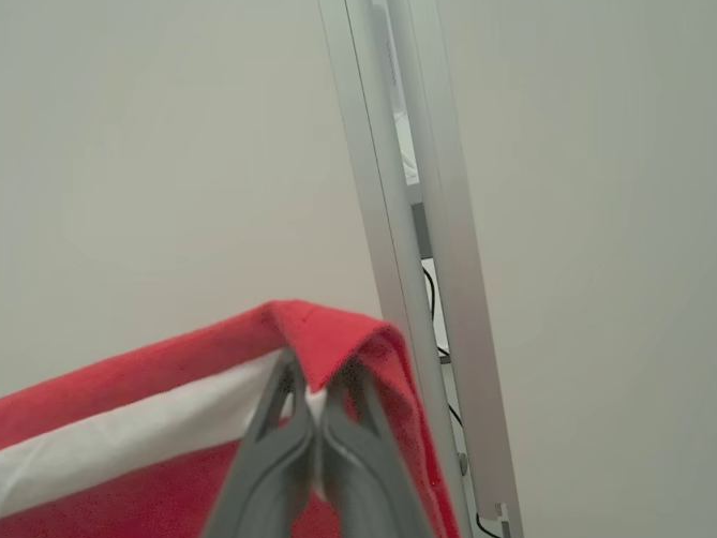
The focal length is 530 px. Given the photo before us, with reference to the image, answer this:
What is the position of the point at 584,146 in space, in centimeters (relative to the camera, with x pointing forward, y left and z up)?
(35.3, -14.4, 7.8)

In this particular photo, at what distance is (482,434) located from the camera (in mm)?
393

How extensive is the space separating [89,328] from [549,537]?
397 mm

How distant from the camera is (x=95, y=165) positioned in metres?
0.416

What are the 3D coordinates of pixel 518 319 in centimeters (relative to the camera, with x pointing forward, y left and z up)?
(37.7, -10.9, -3.6)

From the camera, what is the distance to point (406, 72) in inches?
14.70

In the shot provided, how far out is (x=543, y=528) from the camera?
1.285 ft

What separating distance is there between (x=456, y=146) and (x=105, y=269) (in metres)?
0.296

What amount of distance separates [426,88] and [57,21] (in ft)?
0.970

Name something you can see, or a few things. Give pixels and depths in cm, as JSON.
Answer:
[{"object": "metal post", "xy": [389, 155], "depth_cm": 38.6}]

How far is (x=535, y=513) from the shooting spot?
392mm

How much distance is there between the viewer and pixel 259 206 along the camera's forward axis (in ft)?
1.310

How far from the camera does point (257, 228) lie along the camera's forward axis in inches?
15.81

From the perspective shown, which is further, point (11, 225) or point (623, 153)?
point (11, 225)

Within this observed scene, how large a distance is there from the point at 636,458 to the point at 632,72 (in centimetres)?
25.1

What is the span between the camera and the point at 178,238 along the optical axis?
1.358 ft
